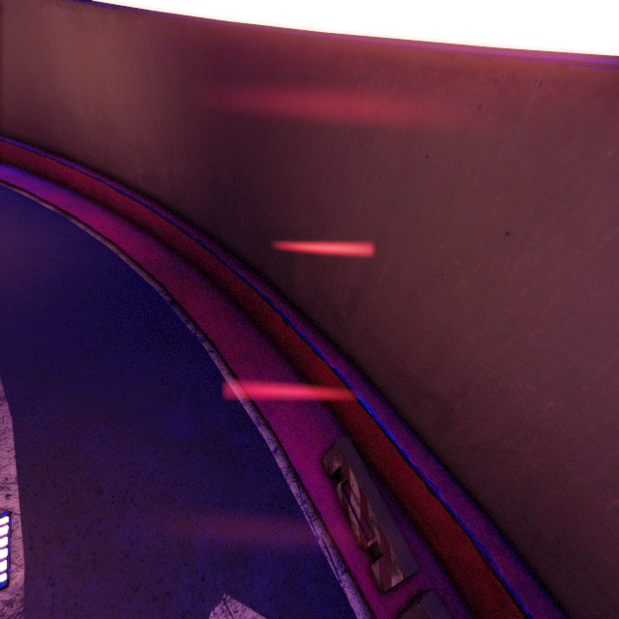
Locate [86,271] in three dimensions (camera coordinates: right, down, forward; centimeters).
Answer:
(-818, -140, 1136)

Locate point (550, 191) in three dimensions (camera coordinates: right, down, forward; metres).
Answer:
(3.01, -1.47, 3.86)

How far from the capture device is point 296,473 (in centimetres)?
688

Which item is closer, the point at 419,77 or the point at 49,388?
the point at 419,77

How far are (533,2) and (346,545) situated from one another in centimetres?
884

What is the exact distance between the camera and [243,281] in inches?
406

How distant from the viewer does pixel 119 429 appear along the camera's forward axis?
7.04 meters

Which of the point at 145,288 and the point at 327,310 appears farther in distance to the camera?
the point at 145,288

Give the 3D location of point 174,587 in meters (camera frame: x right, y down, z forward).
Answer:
(-2.25, 4.63, 5.15)

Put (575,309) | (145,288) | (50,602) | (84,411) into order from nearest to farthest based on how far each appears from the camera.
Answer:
1. (575,309)
2. (50,602)
3. (84,411)
4. (145,288)

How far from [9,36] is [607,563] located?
25373 millimetres

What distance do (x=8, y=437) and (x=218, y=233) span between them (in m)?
8.11

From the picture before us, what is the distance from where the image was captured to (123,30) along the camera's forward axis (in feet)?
35.2

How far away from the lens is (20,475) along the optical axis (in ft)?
19.7

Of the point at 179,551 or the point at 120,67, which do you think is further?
the point at 120,67

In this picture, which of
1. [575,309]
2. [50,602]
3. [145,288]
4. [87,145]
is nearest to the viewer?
[575,309]

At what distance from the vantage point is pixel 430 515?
235 inches

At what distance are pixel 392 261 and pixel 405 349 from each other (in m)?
1.83

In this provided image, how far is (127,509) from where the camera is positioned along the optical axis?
589 centimetres

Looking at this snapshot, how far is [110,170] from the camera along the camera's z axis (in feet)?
49.1

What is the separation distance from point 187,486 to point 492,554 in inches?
224

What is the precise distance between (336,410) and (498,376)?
167 inches

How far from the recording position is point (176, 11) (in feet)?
31.2
